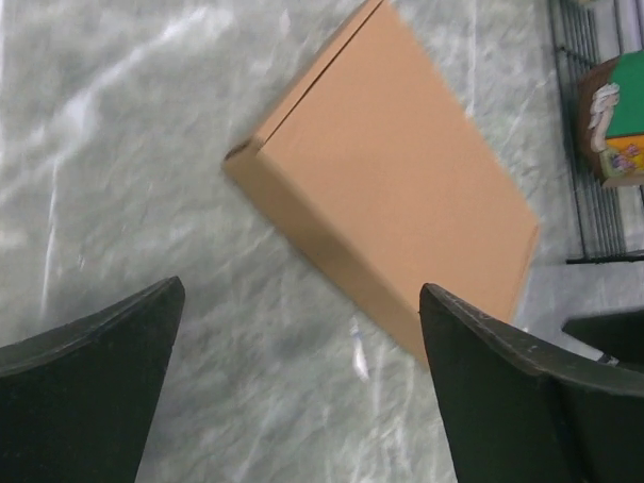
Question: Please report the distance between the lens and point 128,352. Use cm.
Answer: ~10.7 cm

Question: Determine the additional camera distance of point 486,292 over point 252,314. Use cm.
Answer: ~5.8 cm

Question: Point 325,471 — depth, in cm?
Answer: ~21.7 cm

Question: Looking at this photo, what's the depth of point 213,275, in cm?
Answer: ~19.1 cm

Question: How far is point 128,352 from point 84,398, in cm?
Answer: ~2.1 cm

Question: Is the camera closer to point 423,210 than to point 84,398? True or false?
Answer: False

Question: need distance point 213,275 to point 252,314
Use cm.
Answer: ~2.8 cm

